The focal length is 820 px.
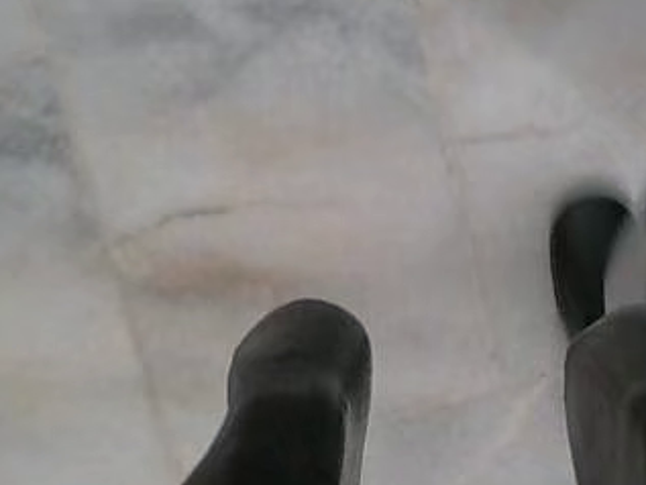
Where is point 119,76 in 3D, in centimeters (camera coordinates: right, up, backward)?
(-14.1, 11.5, -60.5)

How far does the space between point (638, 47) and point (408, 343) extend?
0.844 feet

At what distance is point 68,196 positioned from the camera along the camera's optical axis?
0.619 metres

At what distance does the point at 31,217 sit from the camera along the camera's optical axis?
0.624 meters

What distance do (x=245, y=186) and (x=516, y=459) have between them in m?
0.279

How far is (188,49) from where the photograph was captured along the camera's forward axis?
59.6cm

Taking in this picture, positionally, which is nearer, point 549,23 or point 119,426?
point 549,23

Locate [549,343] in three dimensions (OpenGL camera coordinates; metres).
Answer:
(0.163, -0.073, -0.569)

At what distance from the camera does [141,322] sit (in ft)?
2.030

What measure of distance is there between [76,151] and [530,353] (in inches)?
14.08

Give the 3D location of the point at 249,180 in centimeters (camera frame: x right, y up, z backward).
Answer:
(-5.0, 4.2, -59.6)

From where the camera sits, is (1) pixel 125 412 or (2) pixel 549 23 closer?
(2) pixel 549 23

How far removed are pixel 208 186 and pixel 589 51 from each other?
0.281 metres

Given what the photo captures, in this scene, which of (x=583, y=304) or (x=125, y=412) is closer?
(x=583, y=304)

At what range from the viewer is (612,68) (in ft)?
1.798

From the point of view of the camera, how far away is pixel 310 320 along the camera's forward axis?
9.2 cm

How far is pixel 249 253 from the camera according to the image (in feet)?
1.971

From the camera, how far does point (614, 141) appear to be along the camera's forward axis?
0.551 metres

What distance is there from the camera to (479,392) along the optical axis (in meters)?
0.580

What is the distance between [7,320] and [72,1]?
23.7 centimetres

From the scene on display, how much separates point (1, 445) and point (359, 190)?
0.340 m
